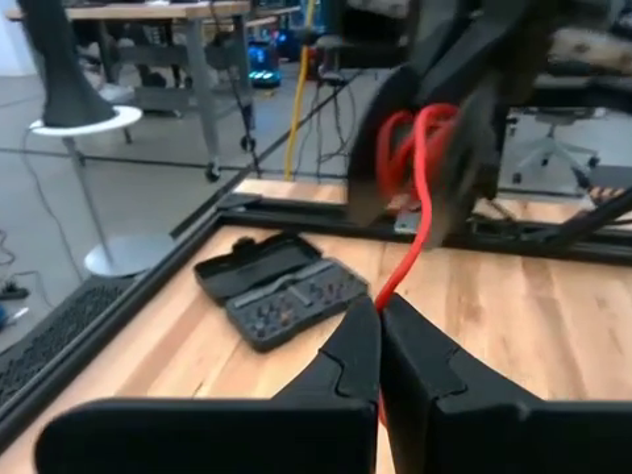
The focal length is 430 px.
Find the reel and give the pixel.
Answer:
(423, 145)

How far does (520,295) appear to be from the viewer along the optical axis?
0.52 m

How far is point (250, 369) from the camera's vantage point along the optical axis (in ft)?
1.45

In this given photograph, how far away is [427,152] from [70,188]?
3156 millimetres

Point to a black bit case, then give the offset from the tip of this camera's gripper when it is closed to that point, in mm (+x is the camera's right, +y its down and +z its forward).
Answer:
[278,285], offset (-62, 39, 416)

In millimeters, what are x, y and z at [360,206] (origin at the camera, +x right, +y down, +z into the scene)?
(20, -14, 188)

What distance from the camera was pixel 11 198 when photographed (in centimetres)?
276.7

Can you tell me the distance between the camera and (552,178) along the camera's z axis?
8.425 feet

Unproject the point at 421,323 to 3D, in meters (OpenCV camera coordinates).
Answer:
(0.021, 0.017, 0.084)

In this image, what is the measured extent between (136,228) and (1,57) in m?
4.08

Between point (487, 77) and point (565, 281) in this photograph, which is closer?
point (487, 77)

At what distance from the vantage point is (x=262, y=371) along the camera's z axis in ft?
1.44

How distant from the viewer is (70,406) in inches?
16.39

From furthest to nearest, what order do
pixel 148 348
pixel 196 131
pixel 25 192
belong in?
pixel 196 131, pixel 25 192, pixel 148 348

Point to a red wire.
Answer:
(412, 256)

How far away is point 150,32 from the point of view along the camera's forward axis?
3350mm

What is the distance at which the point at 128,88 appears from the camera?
129.30 inches

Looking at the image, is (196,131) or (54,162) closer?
(54,162)

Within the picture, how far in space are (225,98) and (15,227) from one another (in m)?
1.61

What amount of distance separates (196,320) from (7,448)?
20.1cm
